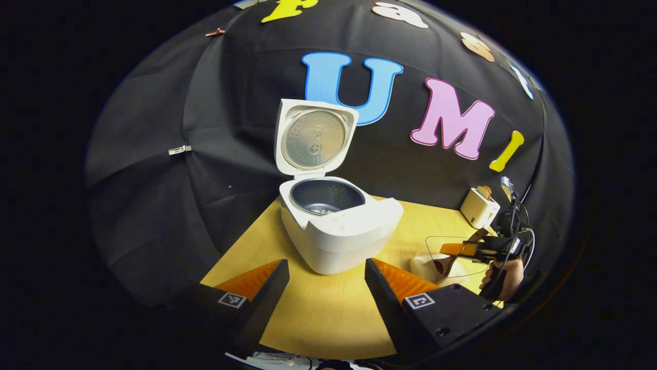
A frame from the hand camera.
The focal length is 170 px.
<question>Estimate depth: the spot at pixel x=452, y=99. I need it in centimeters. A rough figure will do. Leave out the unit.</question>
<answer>37</answer>
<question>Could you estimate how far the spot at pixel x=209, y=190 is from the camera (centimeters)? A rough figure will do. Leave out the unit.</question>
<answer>59</answer>
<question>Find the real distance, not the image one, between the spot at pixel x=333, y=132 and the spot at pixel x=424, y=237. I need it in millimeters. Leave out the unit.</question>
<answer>527</answer>
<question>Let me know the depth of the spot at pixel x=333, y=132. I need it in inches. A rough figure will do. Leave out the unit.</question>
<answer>18</answer>
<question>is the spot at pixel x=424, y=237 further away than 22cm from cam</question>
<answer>yes</answer>
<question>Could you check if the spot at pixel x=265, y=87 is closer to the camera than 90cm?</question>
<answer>yes</answer>
